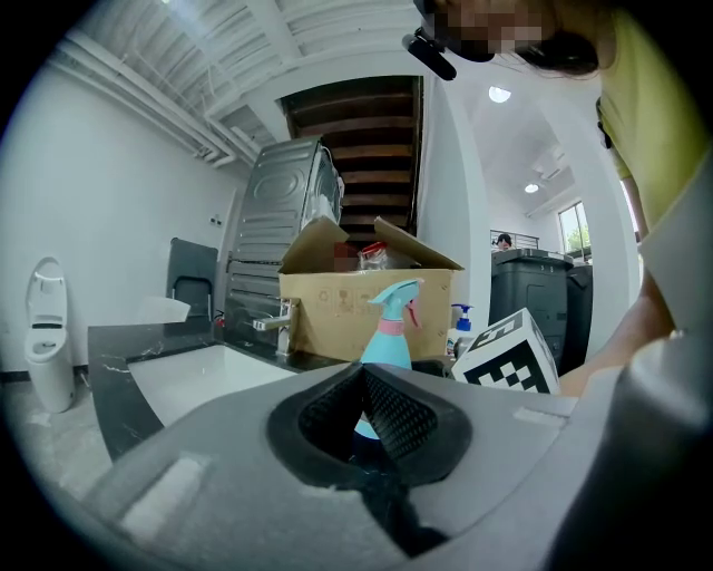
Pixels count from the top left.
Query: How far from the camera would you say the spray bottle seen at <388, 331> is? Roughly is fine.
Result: 182 millimetres
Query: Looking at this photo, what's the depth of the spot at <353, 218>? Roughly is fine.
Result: 2107 millimetres
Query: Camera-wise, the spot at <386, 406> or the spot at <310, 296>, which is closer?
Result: the spot at <386, 406>
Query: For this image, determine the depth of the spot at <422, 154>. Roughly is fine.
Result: 1611 millimetres
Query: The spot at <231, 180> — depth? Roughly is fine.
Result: 1923 millimetres
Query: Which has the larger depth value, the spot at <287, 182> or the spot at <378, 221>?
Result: the spot at <287, 182>
